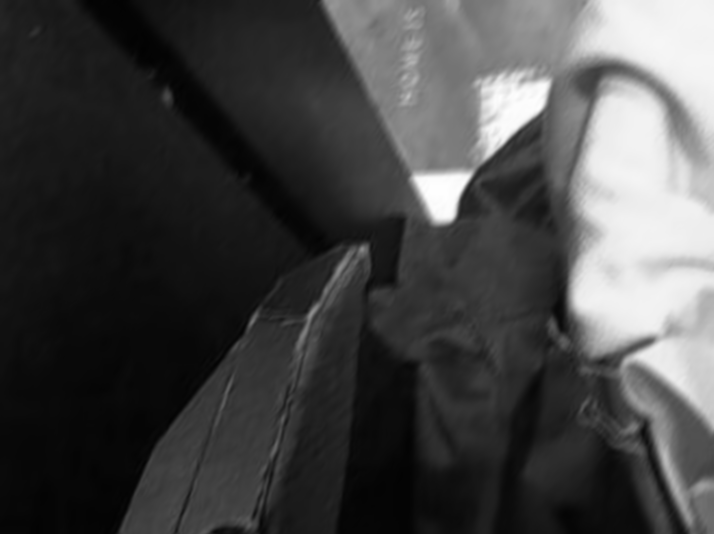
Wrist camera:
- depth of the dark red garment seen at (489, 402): 335mm
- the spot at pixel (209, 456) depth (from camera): 81mm
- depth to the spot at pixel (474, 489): 330mm
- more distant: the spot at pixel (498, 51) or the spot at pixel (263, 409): the spot at pixel (498, 51)
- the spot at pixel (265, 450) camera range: 81mm
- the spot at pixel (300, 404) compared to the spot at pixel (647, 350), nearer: the spot at pixel (300, 404)
